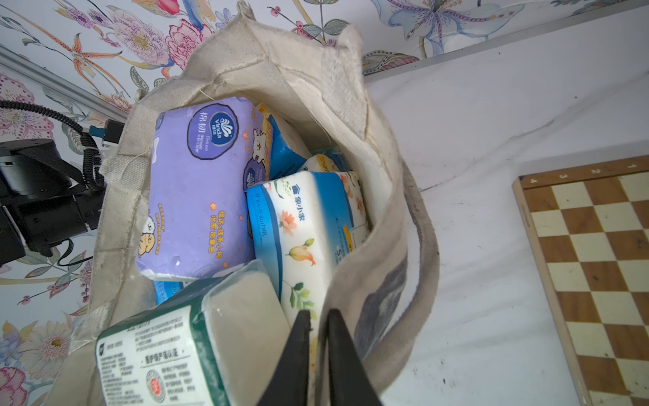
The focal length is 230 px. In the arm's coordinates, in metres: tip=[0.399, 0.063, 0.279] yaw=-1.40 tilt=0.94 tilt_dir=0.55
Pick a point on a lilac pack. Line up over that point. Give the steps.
Lilac pack: pixel (200, 197)
Where the gripper would land: (404, 303)
Error right in the picture ≈ -0.099 m
Error up in the picture ≈ 0.072 m
Picture right, in the arm's axes = (cos(yaw), sin(yaw)) = (cos(-1.40), sin(-1.40)) = (0.170, -0.985)
Picture up, in the arm's axes = (-sin(yaw), cos(yaw)) = (0.985, 0.170)
Move = error right × picture right + error up × picture up = -0.099 × (0.170, -0.985) + 0.072 × (0.985, 0.170) = (0.054, 0.110) m
Goal = tip + move = (0.399, 0.063) + (0.054, 0.110) = (0.453, 0.173) m
Distance to move = √(0.054² + 0.110²) = 0.123 m
Lined up before moving (within 0.02 m)? 0.123 ≥ 0.02, so no
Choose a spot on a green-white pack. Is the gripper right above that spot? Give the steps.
Green-white pack: pixel (158, 355)
Where the gripper would land: (404, 303)
Error right in the picture ≈ -0.091 m
Error up in the picture ≈ -0.018 m
Picture right, in the arm's axes = (cos(yaw), sin(yaw)) = (cos(-1.40), sin(-1.40)) = (0.170, -0.985)
Picture up, in the arm's axes = (-sin(yaw), cos(yaw)) = (0.985, 0.170)
Move = error right × picture right + error up × picture up = -0.091 × (0.170, -0.985) + (-0.018) × (0.985, 0.170) = (-0.033, 0.087) m
Goal = tip + move = (0.399, 0.063) + (-0.033, 0.087) = (0.366, 0.150) m
Distance to move = √((-0.033)² + 0.087²) = 0.093 m
Lined up (within 0.02 m)? 0.093 ≥ 0.02, so no
